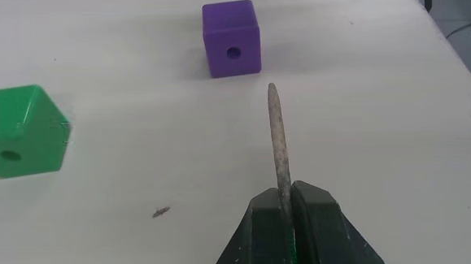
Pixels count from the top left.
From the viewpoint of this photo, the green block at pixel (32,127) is 13.4 centimeters away.
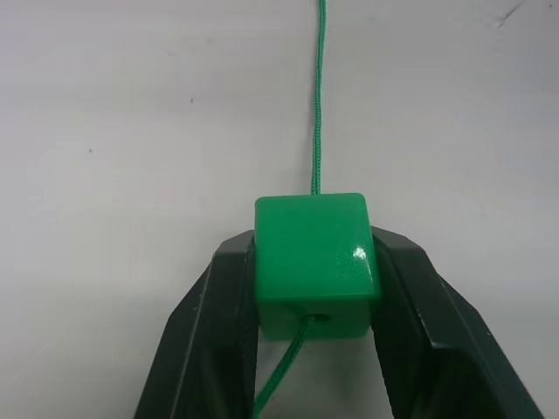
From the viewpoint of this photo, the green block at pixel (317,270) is 7.5 centimeters away.
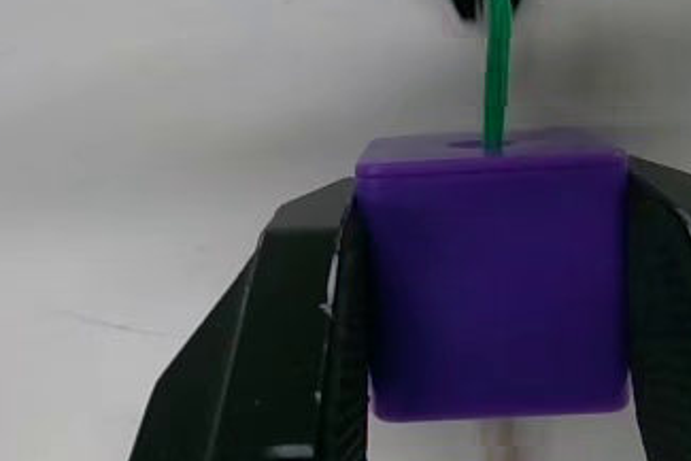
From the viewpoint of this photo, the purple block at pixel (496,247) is 8.7 centimeters away.
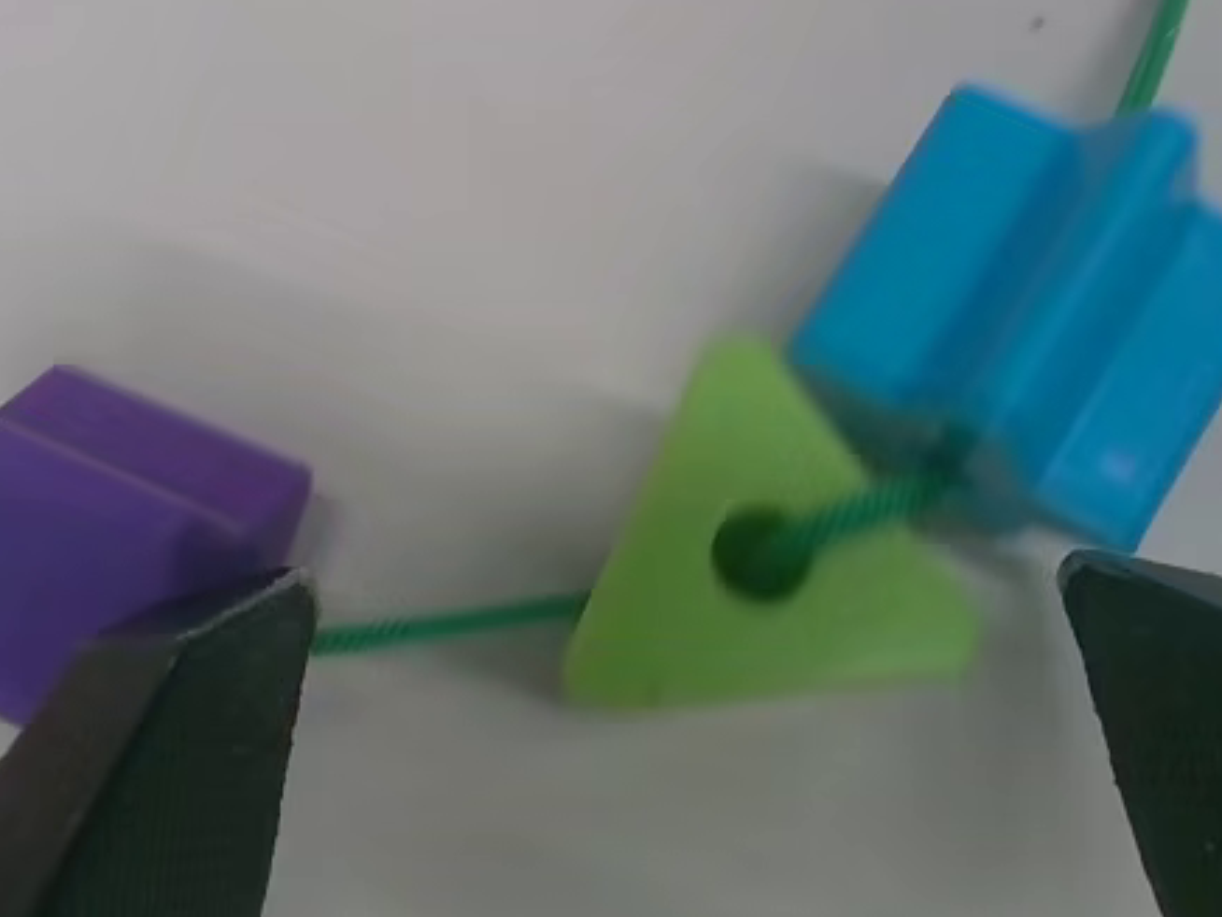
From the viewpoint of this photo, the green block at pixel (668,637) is 9.5 centimeters away.
